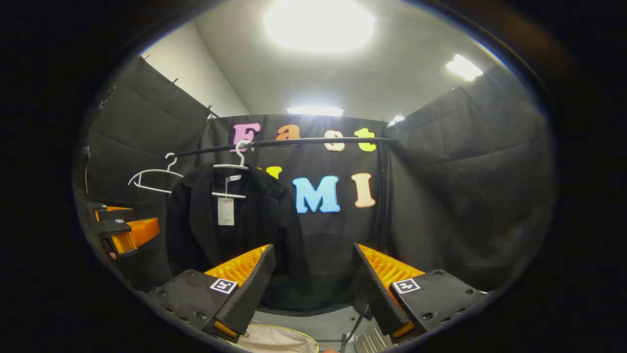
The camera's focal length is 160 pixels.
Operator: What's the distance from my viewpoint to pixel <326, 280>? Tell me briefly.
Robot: The depth of pixel <326, 280> is 89.6 cm.
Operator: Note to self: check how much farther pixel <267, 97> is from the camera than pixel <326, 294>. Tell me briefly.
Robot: Subtracting the depth of pixel <326, 294> from that of pixel <267, 97> gives 172.7 cm.
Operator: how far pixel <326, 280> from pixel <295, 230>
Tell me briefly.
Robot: The 3D distance between pixel <326, 280> and pixel <295, 230> comes to 77.0 cm.
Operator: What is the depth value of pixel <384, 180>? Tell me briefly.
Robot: Pixel <384, 180> is at a depth of 115.2 cm.
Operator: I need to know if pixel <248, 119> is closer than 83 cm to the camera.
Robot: No.
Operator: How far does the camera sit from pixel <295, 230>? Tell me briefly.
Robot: Pixel <295, 230> appears at a camera distance of 46.4 cm.
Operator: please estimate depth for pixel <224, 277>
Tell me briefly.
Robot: Pixel <224, 277> appears at a camera distance of 7.4 cm.
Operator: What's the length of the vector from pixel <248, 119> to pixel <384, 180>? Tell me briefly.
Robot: From pixel <248, 119> to pixel <384, 180> it is 136.6 cm.
